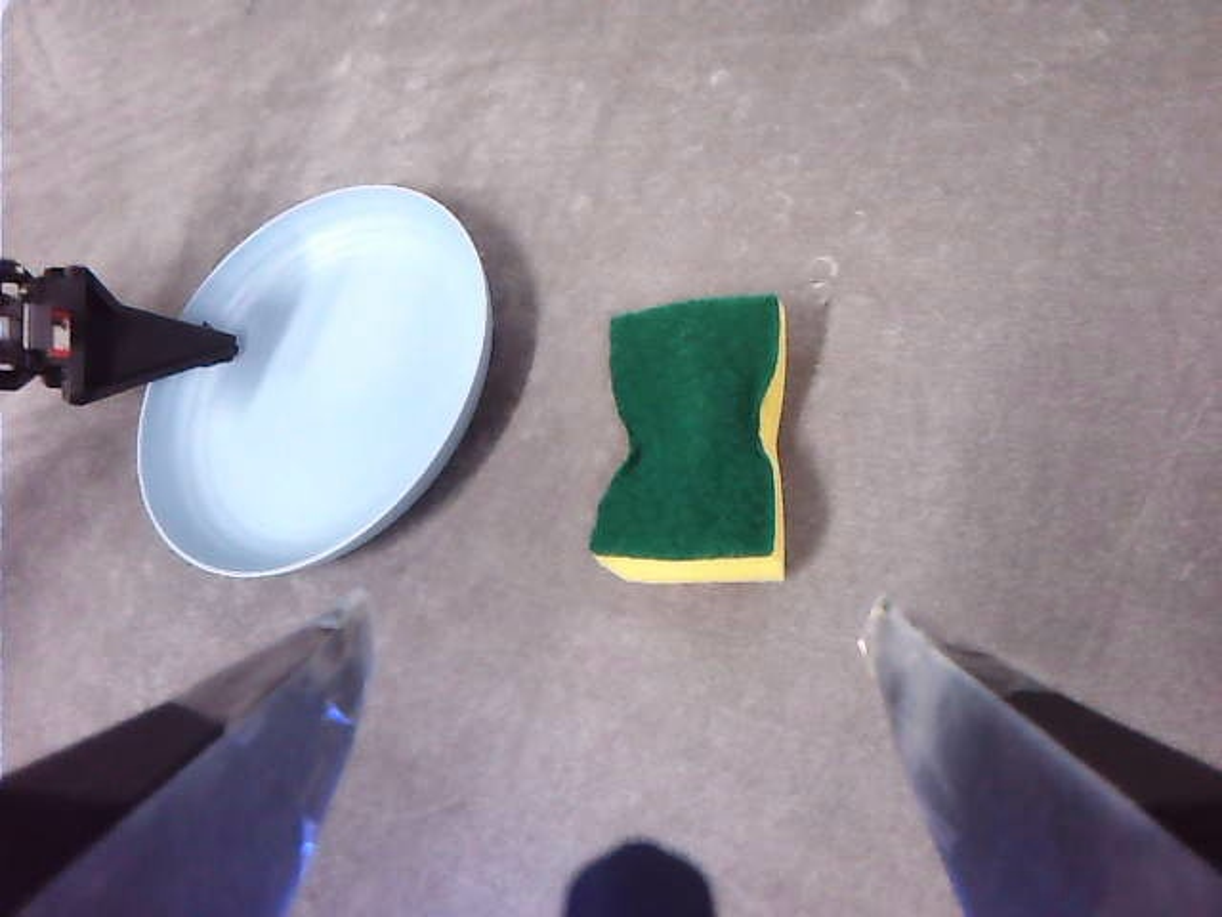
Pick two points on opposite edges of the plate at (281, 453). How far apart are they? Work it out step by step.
Actual size ~ 20.1 cm
Edges: (195, 564), (436, 202)
Size in the image = sqrt((436 - 195)**2 + (564 - 202)**2) = 435 px
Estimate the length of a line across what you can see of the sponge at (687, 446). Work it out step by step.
Actual size ~ 10.2 cm
Edges: (687, 582), (689, 301)
Size in the image = sqrt((689 - 687)**2 + (582 - 301)**2) = 281 px
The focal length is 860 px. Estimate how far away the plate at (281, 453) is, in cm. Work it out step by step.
Depth = focal length * actual size / size in the image = 860 * 20.1 / 435 = 39.7 cm
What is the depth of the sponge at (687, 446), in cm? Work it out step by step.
Depth = focal length * actual size / size in the image = 860 * 10.2 / 281 = 31.2 cm
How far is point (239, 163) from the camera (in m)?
0.529
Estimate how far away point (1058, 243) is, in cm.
31.0
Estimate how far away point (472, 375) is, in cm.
36.2
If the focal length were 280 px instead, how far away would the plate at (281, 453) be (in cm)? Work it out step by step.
Depth = focal length * actual size / size in the image = 280 * 20.1 / 435 = 12.9 cm
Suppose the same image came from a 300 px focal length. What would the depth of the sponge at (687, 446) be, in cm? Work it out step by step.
Depth = focal length * actual size / size in the image = 300 * 10.2 / 281 = 10.9 cm
